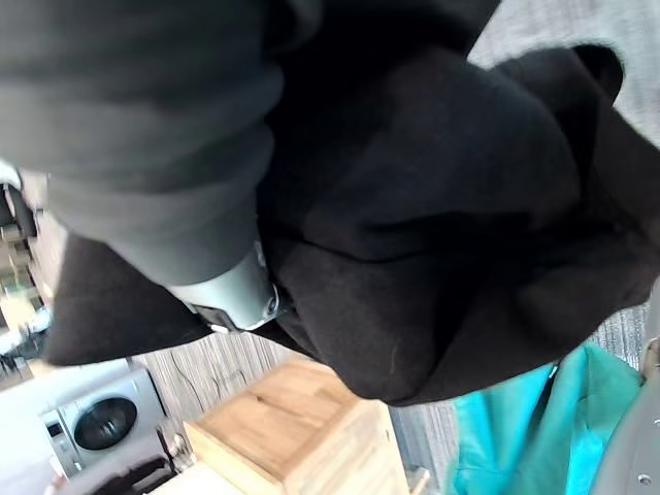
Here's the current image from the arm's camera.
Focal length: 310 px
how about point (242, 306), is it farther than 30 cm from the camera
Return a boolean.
False
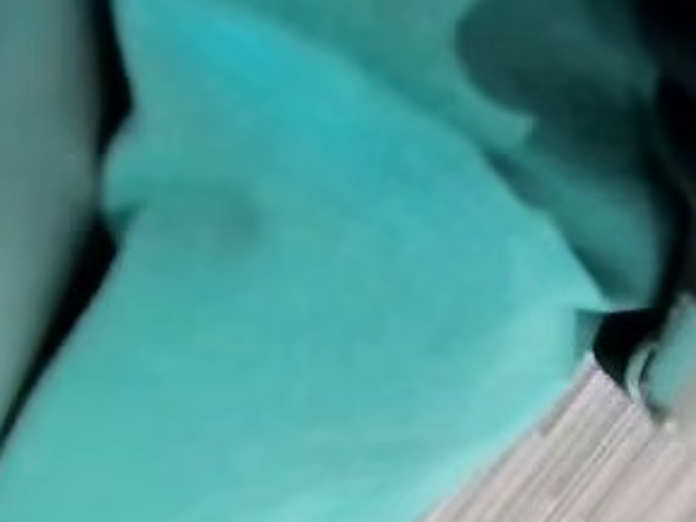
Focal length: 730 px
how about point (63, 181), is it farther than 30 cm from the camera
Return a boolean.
False
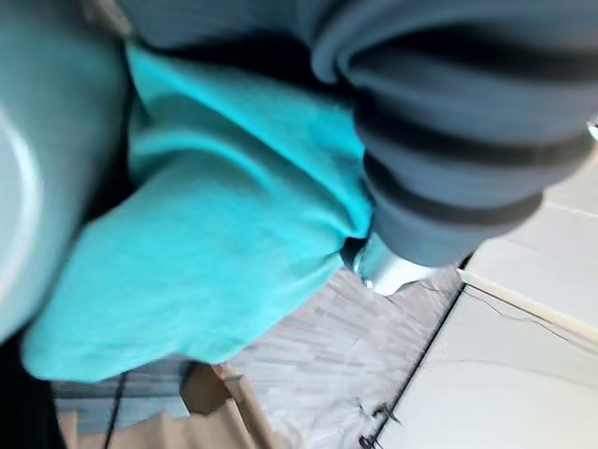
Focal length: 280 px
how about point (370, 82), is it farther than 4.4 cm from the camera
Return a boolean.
True
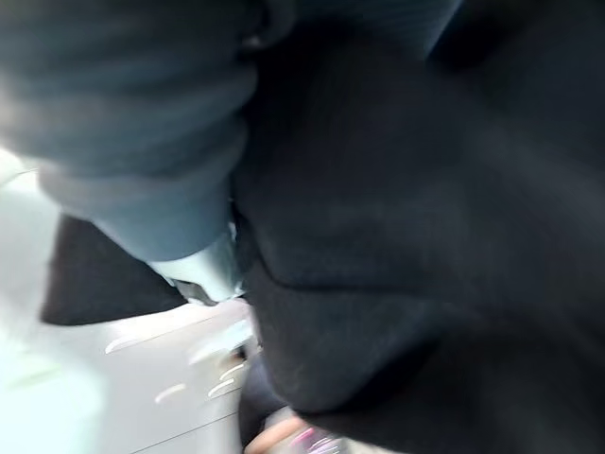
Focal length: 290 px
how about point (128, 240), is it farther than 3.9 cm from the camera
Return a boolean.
True
